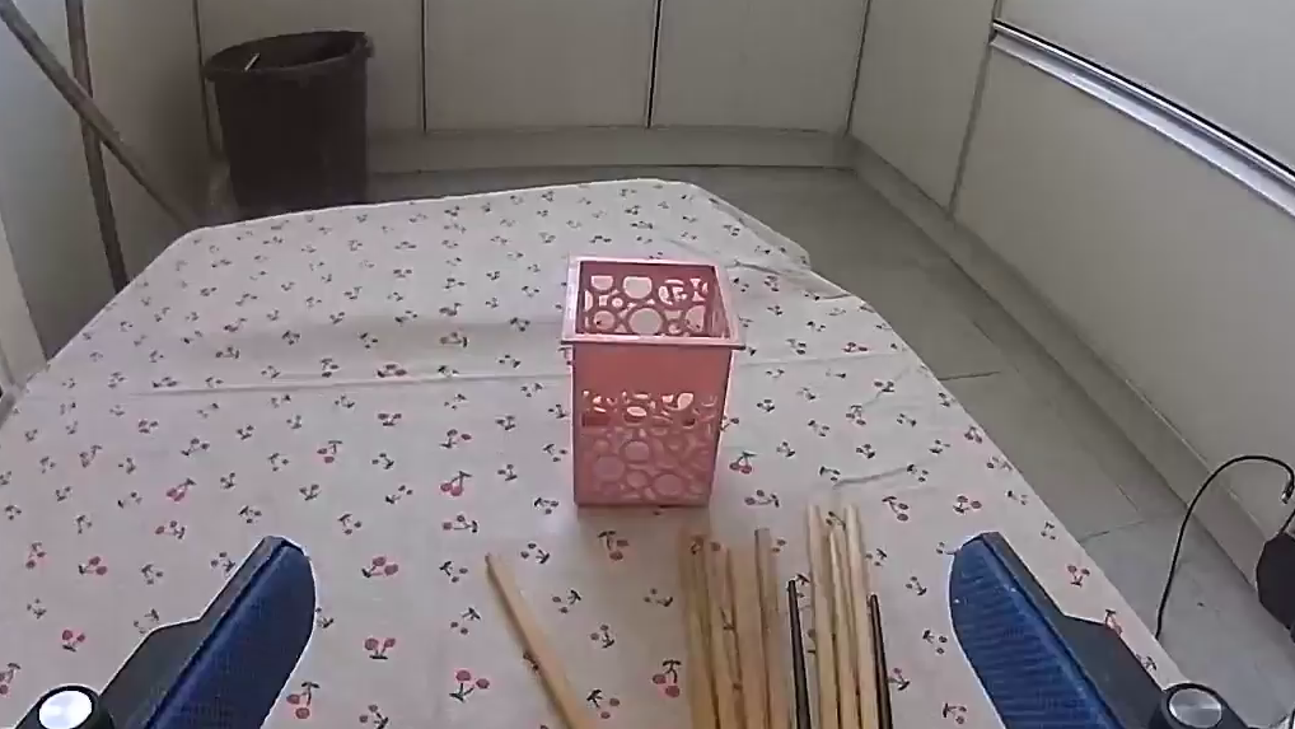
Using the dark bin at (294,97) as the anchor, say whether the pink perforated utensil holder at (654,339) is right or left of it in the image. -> right
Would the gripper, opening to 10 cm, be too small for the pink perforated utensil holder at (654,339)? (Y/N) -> N
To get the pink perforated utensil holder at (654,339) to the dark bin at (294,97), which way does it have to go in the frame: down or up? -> up
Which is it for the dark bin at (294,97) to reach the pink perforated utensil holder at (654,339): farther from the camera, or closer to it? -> closer
